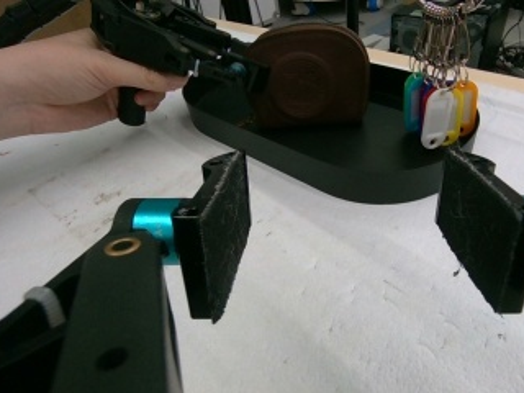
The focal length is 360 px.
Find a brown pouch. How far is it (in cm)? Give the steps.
Location: (315, 94)
Edge pixels: (305, 23), (310, 125)
Size in pixels = √((310 − 305)² + (125 − 23)²) = 102 px
Real size ≈ 8.4 cm
Distance = focal length × real size ÷ size in pixels = 360 × 8.4 ÷ 102 = 29.6 cm
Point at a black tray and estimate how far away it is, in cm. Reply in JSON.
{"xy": [393, 172], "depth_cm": 23.2}
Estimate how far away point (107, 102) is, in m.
0.319
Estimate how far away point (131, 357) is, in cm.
4.8
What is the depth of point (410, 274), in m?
0.208
